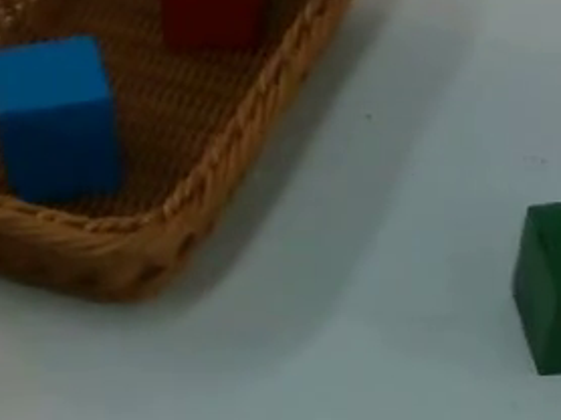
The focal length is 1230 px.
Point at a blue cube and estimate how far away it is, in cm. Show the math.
Pixel: (51, 93)
Edge pixels: (42, 44), (68, 199)
Apparent size = sqrt((68 - 42)^2 + (199 - 44)^2) = 157 px
Real size: about 6.9 cm
Distance = focal length * real size / apparent size = 1230 * 6.9 / 157 = 54.1 cm
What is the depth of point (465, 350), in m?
0.505
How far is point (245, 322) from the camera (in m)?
0.521
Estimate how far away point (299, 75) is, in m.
0.553
